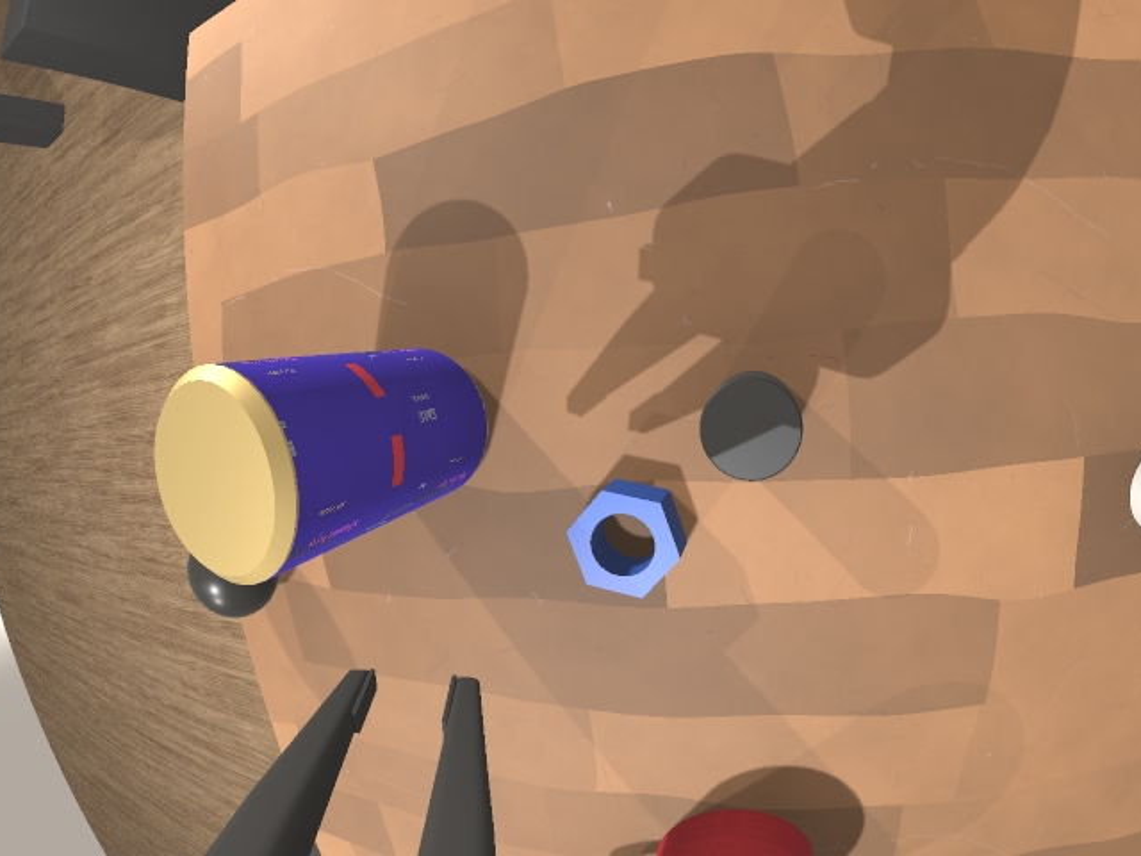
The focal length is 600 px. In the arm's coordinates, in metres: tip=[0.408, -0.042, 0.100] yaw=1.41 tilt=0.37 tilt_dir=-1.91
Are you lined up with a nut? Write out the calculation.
Nut: pixel (610, 560)
Spot straight below the gripper: (559, 546)
Offset right in the image ≈ 0.025 m
Offset up in the image ≈ 0.001 m
Image right, in the arm's axes = (cos(yaw), sin(yaw)) = (cos(1.41), sin(1.41)) = (0.160, 0.987)
Image up, in the arm's axes = (-sin(yaw), cos(yaw)) = (-0.987, 0.160)
Move = offset right × image right + offset up × image up = 0.025 × (0.160, 0.987) + 0.001 × (-0.987, 0.160) = (0.003, 0.025) m
Goal = tip + move = (0.408, -0.042) + (0.003, 0.025) = (0.411, -0.017) m
Length of the move = √(0.003² + 0.025²) = 0.025 m
Lined up (within 0.02 m)? 0.025 ≥ 0.02, so no
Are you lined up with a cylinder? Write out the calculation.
Cylinder: pixel (751, 427)
Spot straight below the gripper: (559, 546)
Offset right in the image ≈ 0.076 m
Offset up in the image ≈ 0.061 m
Image right, in the arm's axes = (cos(yaw), sin(yaw)) = (cos(1.41), sin(1.41)) = (0.160, 0.987)
Image up, in the arm's axes = (-sin(yaw), cos(yaw)) = (-0.987, 0.160)
Move = offset right × image right + offset up × image up = 0.076 × (0.160, 0.987) + 0.061 × (-0.987, 0.160) = (-0.048, 0.085) m
Goal = tip + move = (0.408, -0.042) + (-0.048, 0.085) = (0.360, 0.043) m
Length of the move = √((-0.048)² + 0.085²) = 0.098 m
Lined up (within 0.02 m)? 0.098 ≥ 0.02, so no
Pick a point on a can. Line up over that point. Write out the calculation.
Can: pixel (311, 452)
Spot straight below the gripper: (559, 546)
Offset right in the image ≈ -0.033 m
Offset up in the image ≈ 0.059 m
Image right, in the arm's axes = (cos(yaw), sin(yaw)) = (cos(1.41), sin(1.41)) = (0.160, 0.987)
Image up, in the arm's axes = (-sin(yaw), cos(yaw)) = (-0.987, 0.160)
Move = offset right × image right + offset up × image up = -0.033 × (0.160, 0.987) + 0.059 × (-0.987, 0.160) = (-0.064, -0.023) m
Goal = tip + move = (0.408, -0.042) + (-0.064, -0.023) = (0.344, -0.065) m
Length of the move = √((-0.064)² + (-0.023)²) = 0.068 m
Lined up before the move (within 0.02 m)? 0.068 ≥ 0.02, so no
